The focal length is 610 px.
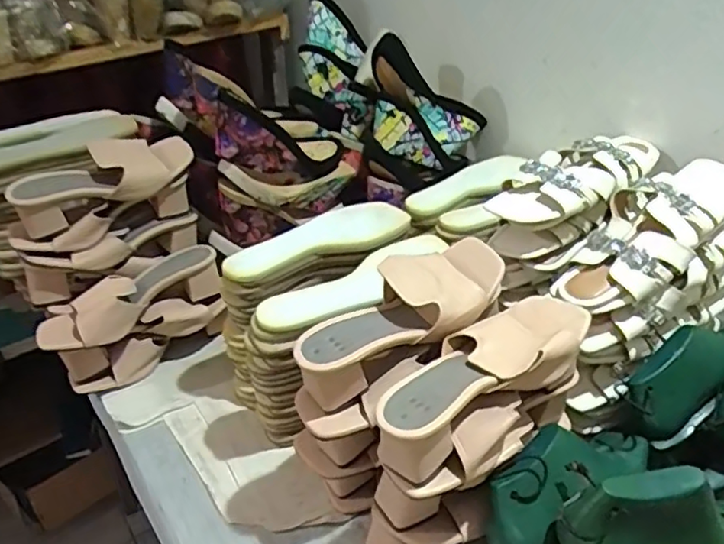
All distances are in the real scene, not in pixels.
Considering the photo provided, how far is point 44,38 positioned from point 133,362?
507 mm

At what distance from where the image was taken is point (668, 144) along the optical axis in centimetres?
74.5

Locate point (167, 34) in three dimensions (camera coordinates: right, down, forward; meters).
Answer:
(-0.340, -0.415, 1.067)

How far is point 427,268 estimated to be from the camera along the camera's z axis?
0.584 m

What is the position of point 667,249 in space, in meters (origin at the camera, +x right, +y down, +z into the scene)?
(0.308, -0.023, 0.614)

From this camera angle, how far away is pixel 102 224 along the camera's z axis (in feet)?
2.557

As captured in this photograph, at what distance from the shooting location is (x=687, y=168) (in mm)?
697

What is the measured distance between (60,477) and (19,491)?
88mm

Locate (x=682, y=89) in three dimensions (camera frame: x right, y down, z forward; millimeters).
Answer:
(378, -216, 718)

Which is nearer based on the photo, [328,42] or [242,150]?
[242,150]

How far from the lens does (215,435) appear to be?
2.471ft

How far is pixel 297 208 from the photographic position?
0.904 metres

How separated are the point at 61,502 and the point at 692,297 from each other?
4.470ft

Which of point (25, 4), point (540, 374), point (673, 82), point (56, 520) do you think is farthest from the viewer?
point (56, 520)

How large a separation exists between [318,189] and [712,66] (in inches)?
20.66

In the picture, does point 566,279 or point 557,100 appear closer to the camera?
point 566,279

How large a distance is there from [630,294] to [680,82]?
286 mm

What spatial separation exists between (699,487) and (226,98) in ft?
2.088

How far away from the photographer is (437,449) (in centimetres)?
48.7

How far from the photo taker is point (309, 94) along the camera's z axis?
1.031 m

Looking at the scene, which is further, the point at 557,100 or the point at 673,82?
the point at 557,100

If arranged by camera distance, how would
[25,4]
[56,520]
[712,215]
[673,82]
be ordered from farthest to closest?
[56,520] > [25,4] > [673,82] > [712,215]

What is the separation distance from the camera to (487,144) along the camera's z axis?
102.3cm
